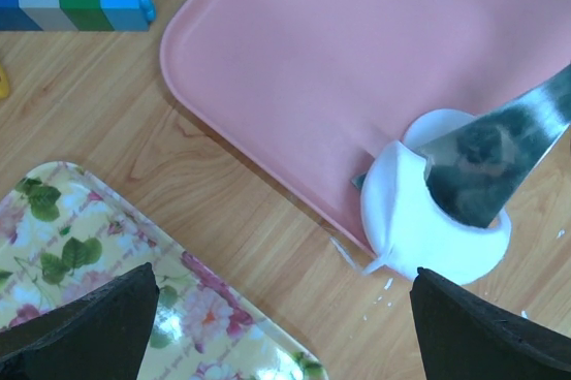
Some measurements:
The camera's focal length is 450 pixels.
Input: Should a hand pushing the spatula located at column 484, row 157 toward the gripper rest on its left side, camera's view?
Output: No
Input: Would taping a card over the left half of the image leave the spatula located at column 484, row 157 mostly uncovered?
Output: Yes
